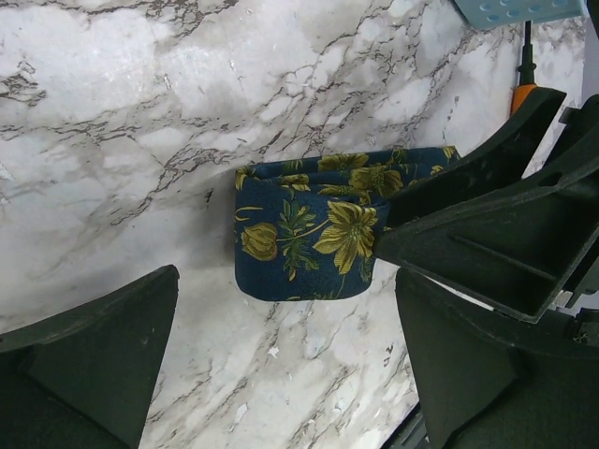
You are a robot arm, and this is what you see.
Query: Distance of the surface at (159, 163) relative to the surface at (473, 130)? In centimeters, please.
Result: 30.7
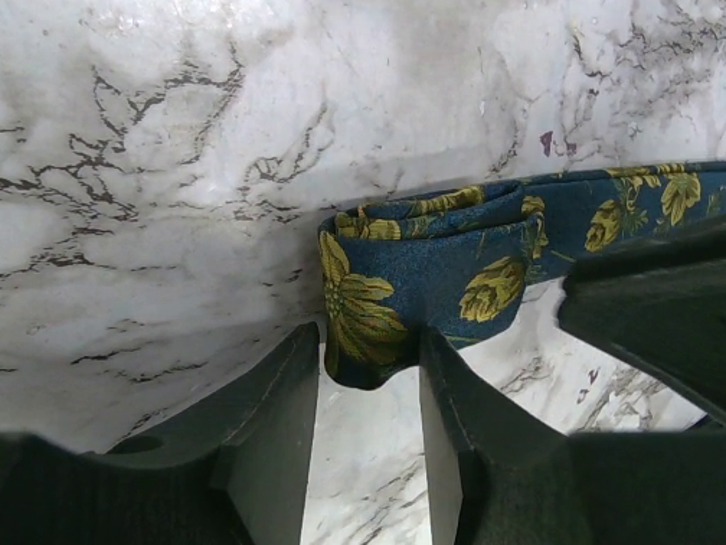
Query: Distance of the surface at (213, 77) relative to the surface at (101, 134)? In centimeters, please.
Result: 2.6
